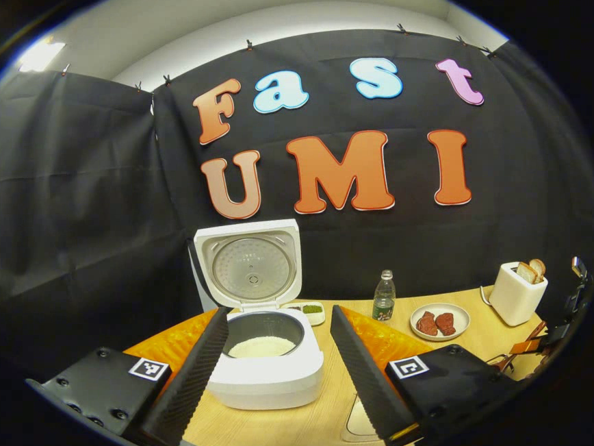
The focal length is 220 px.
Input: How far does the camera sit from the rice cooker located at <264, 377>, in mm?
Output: Approx. 262 mm.
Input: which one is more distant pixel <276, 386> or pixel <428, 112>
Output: Pixel <428, 112>.
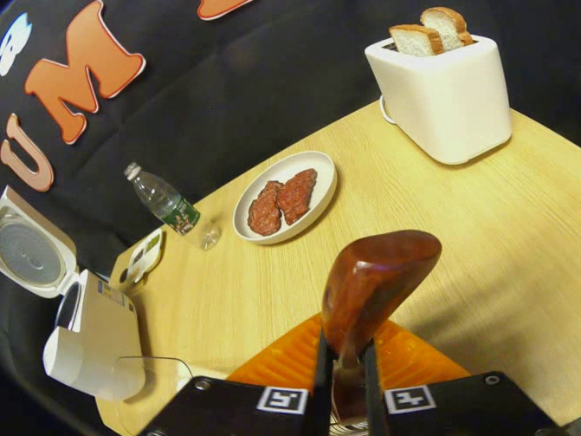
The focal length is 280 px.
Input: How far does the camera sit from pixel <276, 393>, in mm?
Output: Approx. 73 mm.
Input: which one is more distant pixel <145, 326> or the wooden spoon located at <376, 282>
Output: Pixel <145, 326>.
